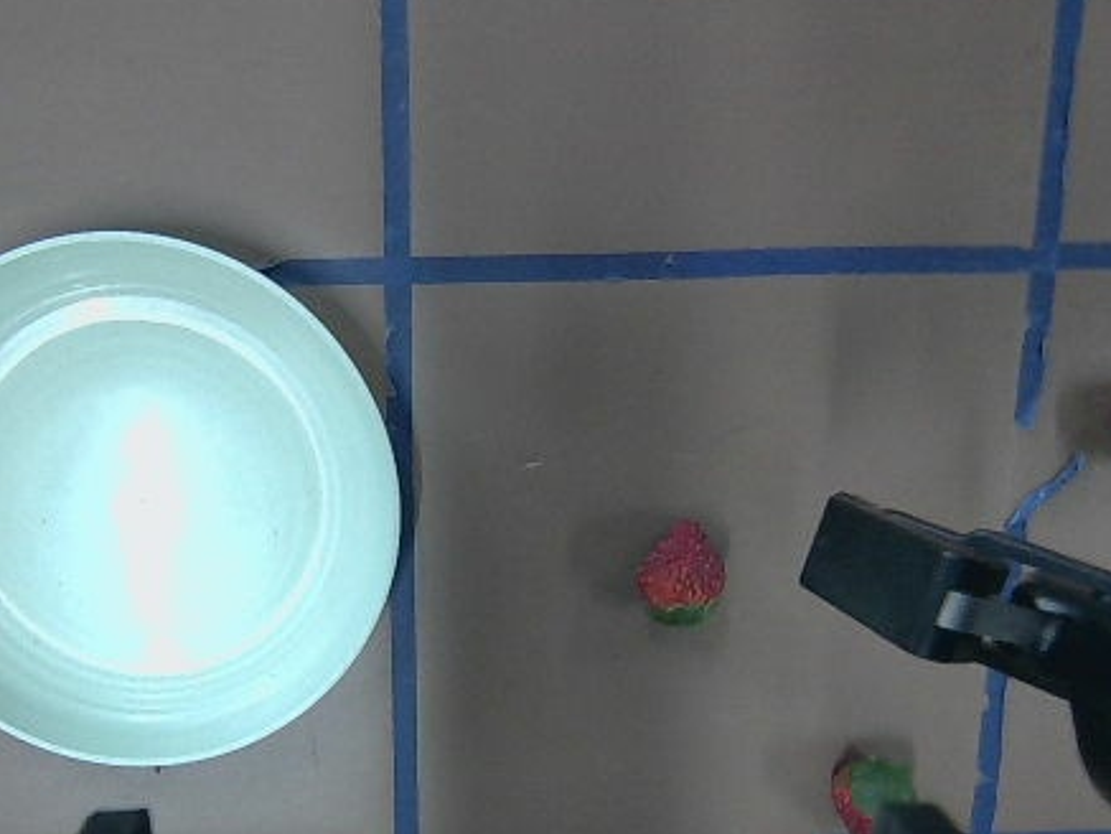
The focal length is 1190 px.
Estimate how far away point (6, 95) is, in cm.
42.0
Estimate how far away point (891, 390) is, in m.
0.449
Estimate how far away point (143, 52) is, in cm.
41.7
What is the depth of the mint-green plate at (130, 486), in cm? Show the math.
Real size ~ 19.7 cm
Edge pixels: (127, 235), (127, 764)
Size in pixels = 764 - 235 = 529 px
Depth = focal length * real size / size in pixels = 1190 * 19.7 / 529 = 44.3 cm
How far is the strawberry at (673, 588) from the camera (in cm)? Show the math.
Real size ~ 3.2 cm
Edge pixels: (651, 610), (713, 549)
Size in pixels = sqrt((713 - 651)**2 + (610 - 549)**2) = 87 px
Depth = focal length * real size / size in pixels = 1190 * 3.2 / 87 = 43.8 cm
